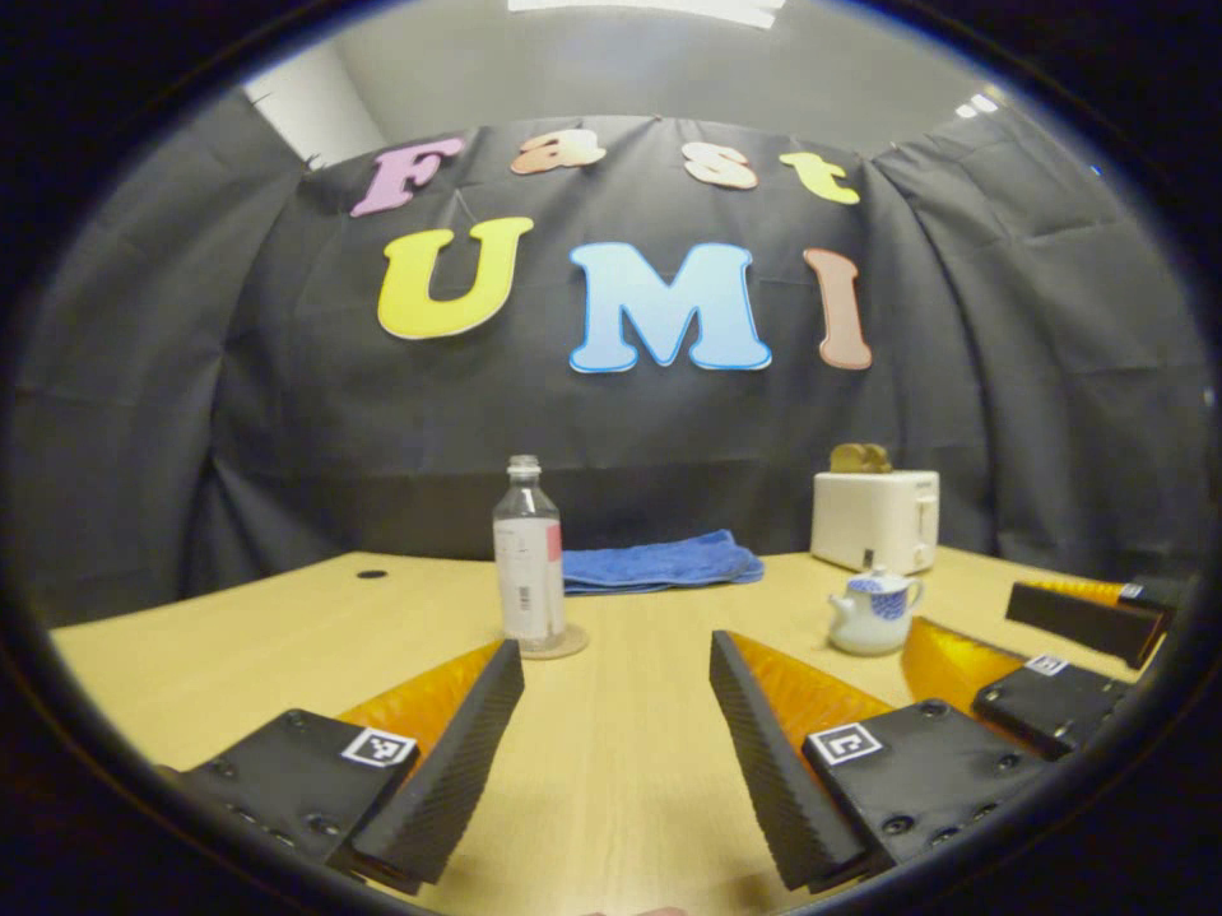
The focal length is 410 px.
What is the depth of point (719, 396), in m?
0.705
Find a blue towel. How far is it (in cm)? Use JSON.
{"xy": [705, 561], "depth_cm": 62.9}
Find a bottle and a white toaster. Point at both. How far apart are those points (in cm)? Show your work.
Bottle: pixel (524, 512), depth ≈ 35.2 cm
White toaster: pixel (876, 516), depth ≈ 51.8 cm
Gap across the image ≈ 48.6 cm
Depth gap = 51.8 - 35.2 = 16.6 cm
Distance = √(gap across the image² + depth gap²) = √(48.6² + 16.6²) = 51.4 cm
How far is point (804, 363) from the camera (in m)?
0.715
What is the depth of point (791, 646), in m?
0.333
